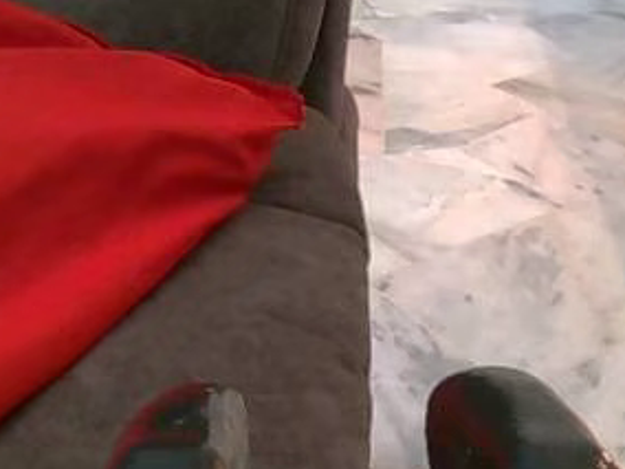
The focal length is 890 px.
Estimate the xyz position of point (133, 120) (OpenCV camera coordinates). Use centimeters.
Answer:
(-8.4, -5.3, 42.0)

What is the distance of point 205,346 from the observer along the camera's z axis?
0.37 metres

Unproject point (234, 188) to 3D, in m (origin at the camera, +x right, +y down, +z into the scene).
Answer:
(-0.040, -0.023, 0.450)

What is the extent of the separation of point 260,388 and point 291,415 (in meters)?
0.02

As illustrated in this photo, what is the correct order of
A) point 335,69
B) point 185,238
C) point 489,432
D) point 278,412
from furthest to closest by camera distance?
point 335,69
point 185,238
point 278,412
point 489,432

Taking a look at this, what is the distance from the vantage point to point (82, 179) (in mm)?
393

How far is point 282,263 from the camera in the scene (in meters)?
0.44

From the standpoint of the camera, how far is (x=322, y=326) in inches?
16.26

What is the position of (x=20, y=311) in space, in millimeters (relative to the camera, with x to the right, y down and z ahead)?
(-116, 30, 348)

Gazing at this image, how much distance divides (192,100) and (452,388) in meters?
0.37

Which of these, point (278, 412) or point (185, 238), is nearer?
point (278, 412)

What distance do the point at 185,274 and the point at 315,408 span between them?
0.09m

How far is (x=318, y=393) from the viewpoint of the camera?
370 mm

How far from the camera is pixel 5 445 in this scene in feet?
1.02

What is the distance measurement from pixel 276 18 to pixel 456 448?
464mm

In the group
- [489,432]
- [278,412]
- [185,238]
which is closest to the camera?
[489,432]

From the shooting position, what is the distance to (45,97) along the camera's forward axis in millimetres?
417

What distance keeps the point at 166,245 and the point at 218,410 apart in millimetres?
326

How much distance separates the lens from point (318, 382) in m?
0.38

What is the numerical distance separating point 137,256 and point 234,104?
108 millimetres

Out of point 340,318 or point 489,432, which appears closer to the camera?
point 489,432

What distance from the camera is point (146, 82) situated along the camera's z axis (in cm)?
45.2
